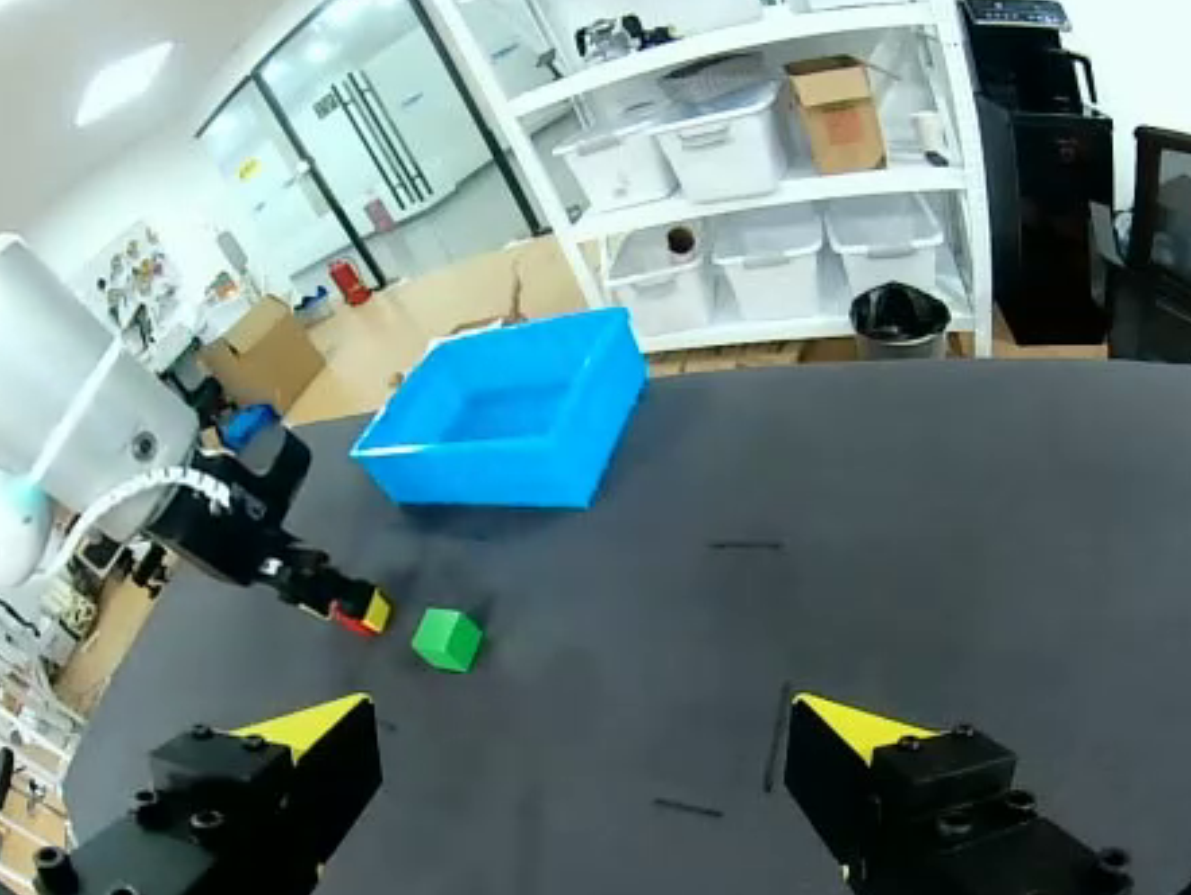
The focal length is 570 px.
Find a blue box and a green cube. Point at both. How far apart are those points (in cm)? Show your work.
Blue box: at (507, 454), depth ≈ 39.0 cm
Green cube: at (445, 645), depth ≈ 34.1 cm
Offset across the image ≈ 12.8 cm
Depth offset = 39.0 − 34.1 = 4.9 cm
Straight-line distance = √(offset across the image² + depth offset²) = √(12.8² + 4.9²) = 13.7 cm
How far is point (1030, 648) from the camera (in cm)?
22.1
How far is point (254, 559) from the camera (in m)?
0.32
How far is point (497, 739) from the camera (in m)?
0.31
